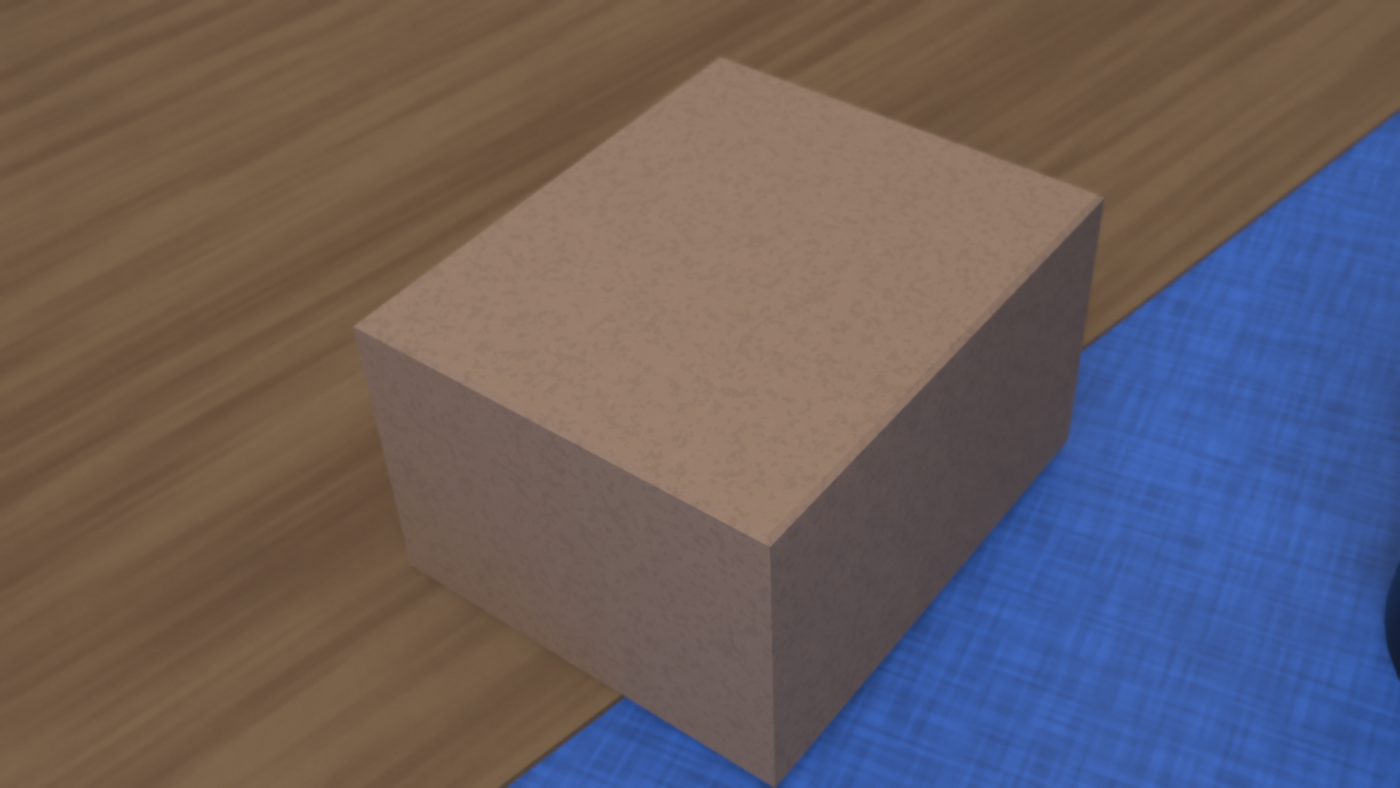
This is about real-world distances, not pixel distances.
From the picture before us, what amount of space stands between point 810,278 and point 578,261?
31mm

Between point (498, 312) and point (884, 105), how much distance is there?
14.3 cm

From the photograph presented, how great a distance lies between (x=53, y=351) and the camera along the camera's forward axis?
288 millimetres

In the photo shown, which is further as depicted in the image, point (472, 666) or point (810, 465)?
point (472, 666)

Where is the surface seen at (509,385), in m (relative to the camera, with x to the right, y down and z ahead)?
(-0.024, -0.001, 0.204)

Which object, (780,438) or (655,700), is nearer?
(780,438)

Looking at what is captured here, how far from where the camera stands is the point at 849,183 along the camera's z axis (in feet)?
0.76

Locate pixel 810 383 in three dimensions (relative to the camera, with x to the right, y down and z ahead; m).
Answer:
(0.014, -0.001, 0.202)

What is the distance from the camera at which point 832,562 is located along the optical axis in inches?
7.89

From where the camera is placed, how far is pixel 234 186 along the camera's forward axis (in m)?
0.32

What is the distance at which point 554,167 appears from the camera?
0.32 meters

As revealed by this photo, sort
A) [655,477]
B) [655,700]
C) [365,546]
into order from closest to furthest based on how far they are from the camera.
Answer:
[655,477] < [655,700] < [365,546]

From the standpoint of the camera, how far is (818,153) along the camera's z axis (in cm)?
23.8

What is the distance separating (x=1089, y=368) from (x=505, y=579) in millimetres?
107

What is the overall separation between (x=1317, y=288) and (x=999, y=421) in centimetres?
9.1

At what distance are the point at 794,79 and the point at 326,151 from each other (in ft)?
0.32

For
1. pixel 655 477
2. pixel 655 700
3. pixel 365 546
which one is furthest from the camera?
pixel 365 546

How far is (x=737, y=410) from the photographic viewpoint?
0.653 feet

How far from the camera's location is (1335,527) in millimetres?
247

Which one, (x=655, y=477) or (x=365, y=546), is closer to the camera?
(x=655, y=477)

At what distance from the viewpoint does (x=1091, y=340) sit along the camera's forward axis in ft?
0.91

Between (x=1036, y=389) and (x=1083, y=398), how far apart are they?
3.6 centimetres

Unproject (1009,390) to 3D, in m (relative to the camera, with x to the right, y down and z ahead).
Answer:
(0.043, 0.000, 0.228)
